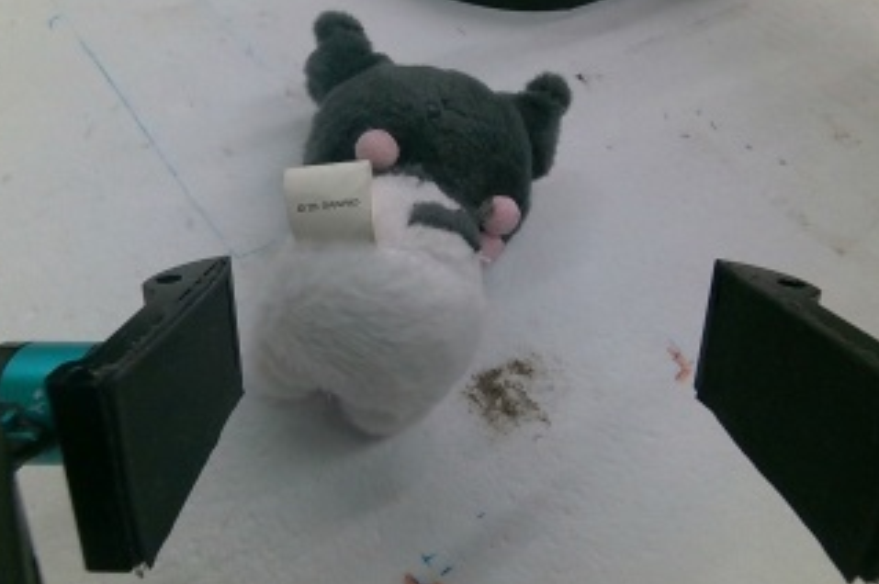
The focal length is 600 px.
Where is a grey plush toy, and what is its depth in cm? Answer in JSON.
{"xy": [417, 117], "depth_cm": 14.9}
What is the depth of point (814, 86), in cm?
28.2
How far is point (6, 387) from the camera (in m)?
0.071
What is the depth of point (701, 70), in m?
0.278
